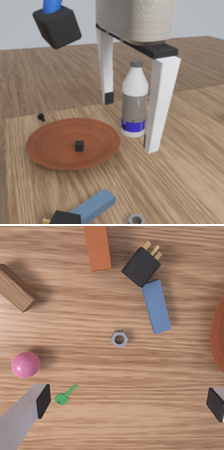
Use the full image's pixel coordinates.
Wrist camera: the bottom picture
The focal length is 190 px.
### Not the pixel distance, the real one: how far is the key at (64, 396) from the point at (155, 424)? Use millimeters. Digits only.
197

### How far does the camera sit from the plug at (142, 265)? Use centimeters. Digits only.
25.6

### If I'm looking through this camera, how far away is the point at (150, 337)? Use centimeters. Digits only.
33.4

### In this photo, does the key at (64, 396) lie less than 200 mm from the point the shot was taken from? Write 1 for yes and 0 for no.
0

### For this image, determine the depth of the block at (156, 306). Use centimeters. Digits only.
29.8

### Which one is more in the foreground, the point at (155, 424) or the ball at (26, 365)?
ball at (26, 365)

